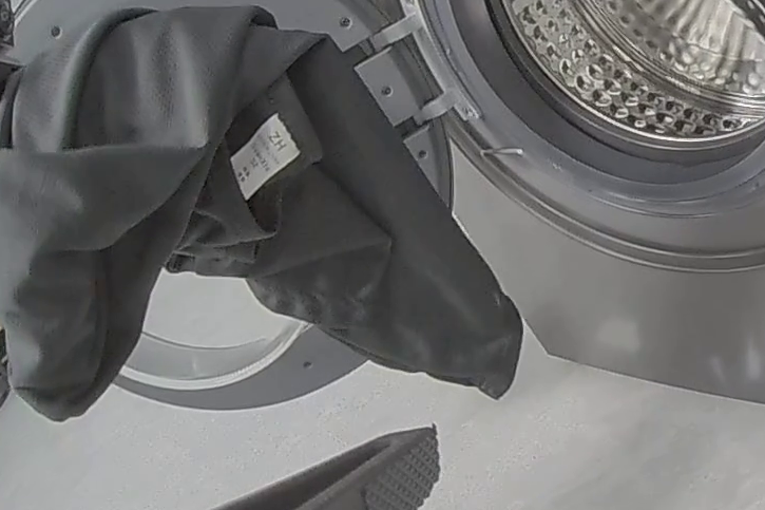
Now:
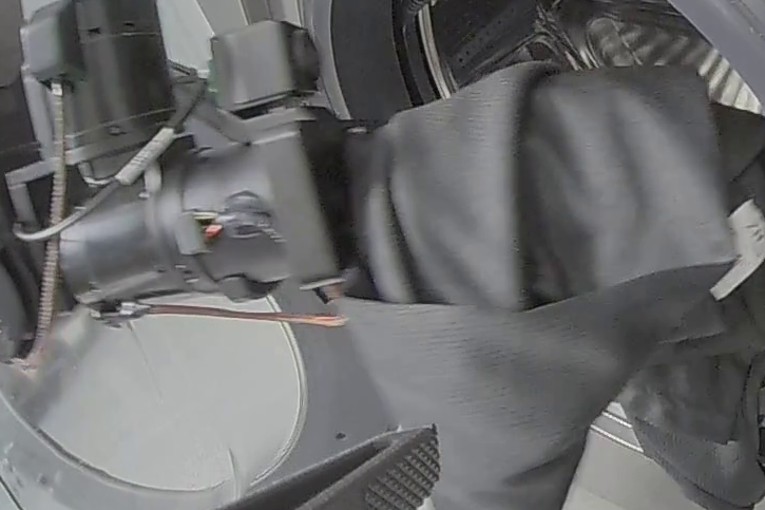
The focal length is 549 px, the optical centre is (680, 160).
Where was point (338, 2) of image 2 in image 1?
out of view
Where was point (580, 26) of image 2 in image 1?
out of view
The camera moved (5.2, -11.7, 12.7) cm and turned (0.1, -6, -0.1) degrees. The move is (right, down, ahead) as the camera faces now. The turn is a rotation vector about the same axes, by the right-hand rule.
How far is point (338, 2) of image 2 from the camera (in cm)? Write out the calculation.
In image 1: out of view, so can't triangulate
Depth by eye ~ 24.0 cm
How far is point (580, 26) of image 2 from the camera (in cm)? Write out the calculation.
In image 1: out of view, so can't triangulate
Depth by eye ~ 58.6 cm
